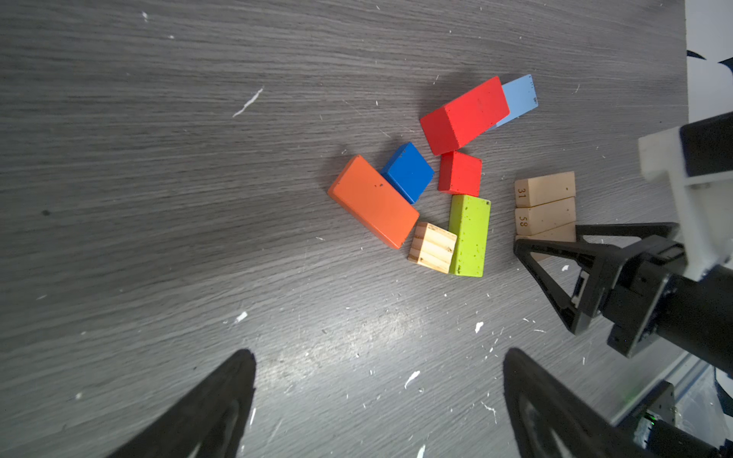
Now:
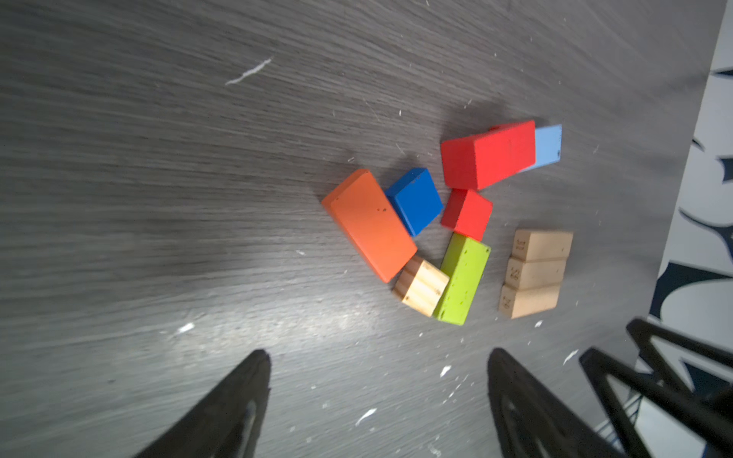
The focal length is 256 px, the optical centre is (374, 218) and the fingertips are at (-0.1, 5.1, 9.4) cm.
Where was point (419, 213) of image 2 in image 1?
[413, 182]
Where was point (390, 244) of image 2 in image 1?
[393, 214]
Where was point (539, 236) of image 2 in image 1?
[537, 181]
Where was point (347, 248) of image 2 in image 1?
[358, 228]
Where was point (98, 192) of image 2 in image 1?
[160, 219]
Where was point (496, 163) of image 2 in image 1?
[471, 123]
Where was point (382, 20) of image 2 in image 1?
[343, 33]
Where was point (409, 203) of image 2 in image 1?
[401, 175]
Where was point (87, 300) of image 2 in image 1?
[167, 304]
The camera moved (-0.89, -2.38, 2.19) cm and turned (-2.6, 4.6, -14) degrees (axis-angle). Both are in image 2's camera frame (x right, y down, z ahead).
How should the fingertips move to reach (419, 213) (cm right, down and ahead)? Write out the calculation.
Same point in image 1: (413, 182)
Lens distortion: small
Corrected for the turn = (413, 182) rotated by (2.6, -4.6, 14) degrees = (401, 179)
Shift in y = 179 - 213 = -34 px
Pixels from centre = 179 - 218 = -39 px
Depth = (focal length · move down - pixels from centre · move ahead) / shift = (256 · (-2.38) - (-39) · 2.19) / (-34) = (-609.28 - (-85.41)) / (-34) = -523.87 / (-34) = 15.4 cm
Right of the camera = (x - centre x) · depth / focal length = (419 - 374) · 15.4 / 256 = 2.7 cm
Down from the camera = (y - centre y) · depth / focal length = (213 - 218) · 15.4 / 256 = -0.3 cm
From the fingertips = (right, down, depth) - fingertips = (2.7, -0.3, 15.4) - (-0.1, 5.1, 9.4) = (2.8, -5.4, 6.0) cm
Between the fingers? no
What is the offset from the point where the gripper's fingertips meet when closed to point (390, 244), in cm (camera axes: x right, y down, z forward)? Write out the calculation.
Same point in image 1: (393, 214)
Lens distortion: small
Corrected for the turn = (393, 214) rotated by (2.6, -4.6, 14) degrees = (374, 205)
Shift in y = 205 - 244 = -39 px
Pixels from centre = 205 - 218 = -13 px
Depth = (focal length · move down - pixels from centre · move ahead) / shift = (256 · (-2.38) - (-13) · 2.19) / (-39) = (-609.28 - (-28.47)) / (-39) = -580.81 / (-39) = 14.9 cm
Right of the camera = (x - centre x) · depth / focal length = (390 - 374) · 14.9 / 256 = 0.9 cm
Down from the camera = (y - centre y) · depth / focal length = (244 - 218) · 14.9 / 256 = 1.5 cm
From the fingertips = (right, down, depth) - fingertips = (0.9, 1.5, 14.9) - (-0.1, 5.1, 9.4) = (1.0, -3.6, 5.5) cm
Between the fingers? no
